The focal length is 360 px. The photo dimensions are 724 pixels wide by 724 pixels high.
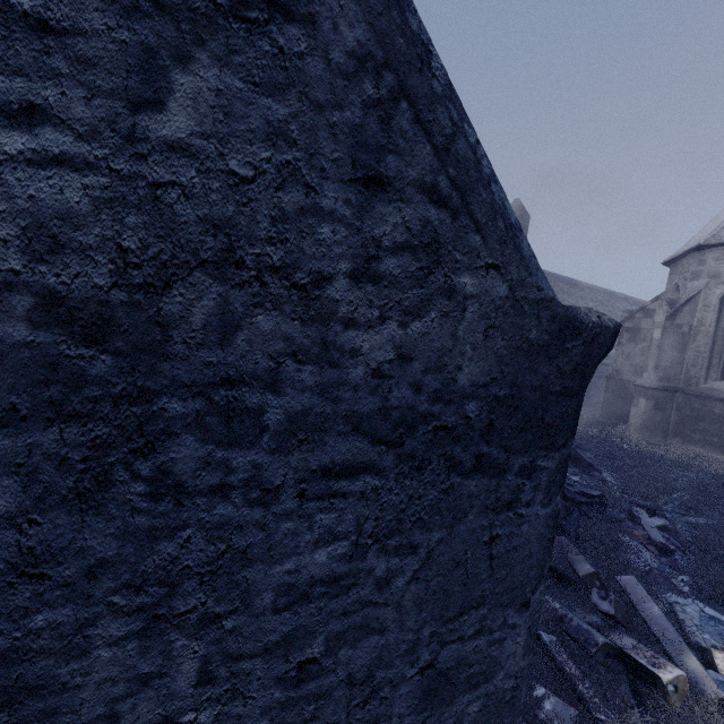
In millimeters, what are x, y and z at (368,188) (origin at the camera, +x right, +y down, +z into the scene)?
(22, -603, 1257)

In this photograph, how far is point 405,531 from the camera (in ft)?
5.09

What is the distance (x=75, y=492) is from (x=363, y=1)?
1.75 m

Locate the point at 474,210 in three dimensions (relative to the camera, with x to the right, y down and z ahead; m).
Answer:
(0.45, -0.60, 1.45)

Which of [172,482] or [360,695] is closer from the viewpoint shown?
[172,482]

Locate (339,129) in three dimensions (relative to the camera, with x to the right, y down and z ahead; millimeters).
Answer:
(-73, -764, 1190)

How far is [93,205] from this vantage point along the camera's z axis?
96 centimetres

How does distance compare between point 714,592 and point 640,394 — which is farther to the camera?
point 640,394

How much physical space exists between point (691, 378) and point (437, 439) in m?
16.1

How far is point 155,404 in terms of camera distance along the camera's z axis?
43.1 inches

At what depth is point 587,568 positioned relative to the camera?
4266mm

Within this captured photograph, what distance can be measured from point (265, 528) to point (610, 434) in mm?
16615

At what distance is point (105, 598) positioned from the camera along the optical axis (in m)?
1.12

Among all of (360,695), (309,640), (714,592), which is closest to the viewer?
(309,640)

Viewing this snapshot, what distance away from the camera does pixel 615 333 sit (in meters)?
1.99

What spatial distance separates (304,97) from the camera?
1134 mm

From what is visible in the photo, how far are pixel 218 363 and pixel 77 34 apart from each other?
893 mm

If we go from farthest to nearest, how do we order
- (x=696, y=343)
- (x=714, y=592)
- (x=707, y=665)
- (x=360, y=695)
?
(x=696, y=343), (x=714, y=592), (x=707, y=665), (x=360, y=695)

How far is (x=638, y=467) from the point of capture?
33.6ft

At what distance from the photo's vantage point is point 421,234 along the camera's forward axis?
1.37 meters

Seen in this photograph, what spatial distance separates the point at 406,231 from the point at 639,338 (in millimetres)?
18895

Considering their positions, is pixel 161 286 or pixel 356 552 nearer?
pixel 161 286

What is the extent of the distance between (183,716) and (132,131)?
1.89 meters
